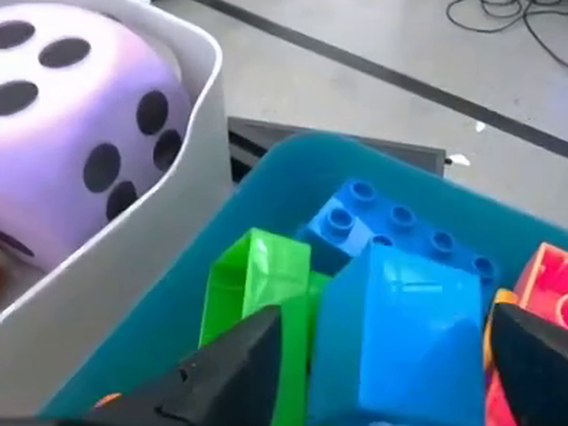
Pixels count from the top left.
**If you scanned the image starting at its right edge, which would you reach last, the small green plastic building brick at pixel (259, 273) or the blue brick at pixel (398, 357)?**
the small green plastic building brick

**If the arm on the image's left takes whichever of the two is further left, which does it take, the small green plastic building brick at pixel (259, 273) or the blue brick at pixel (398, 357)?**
the small green plastic building brick

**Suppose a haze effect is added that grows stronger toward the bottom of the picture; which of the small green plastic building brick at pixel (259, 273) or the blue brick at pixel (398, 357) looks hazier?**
the blue brick

